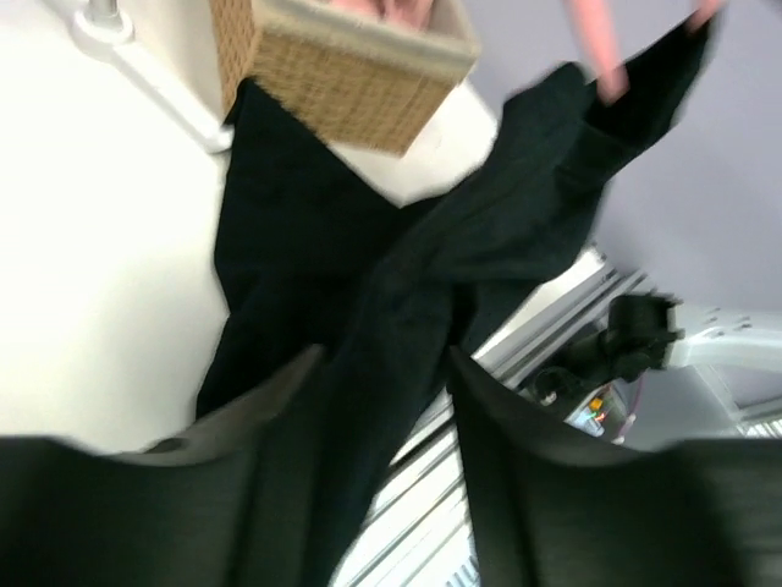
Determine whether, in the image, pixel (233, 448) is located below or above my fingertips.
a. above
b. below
b.
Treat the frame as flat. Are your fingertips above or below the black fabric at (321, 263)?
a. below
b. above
a.
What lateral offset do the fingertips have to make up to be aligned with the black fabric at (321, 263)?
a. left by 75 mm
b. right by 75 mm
a.
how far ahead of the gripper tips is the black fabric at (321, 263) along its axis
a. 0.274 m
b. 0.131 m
a.
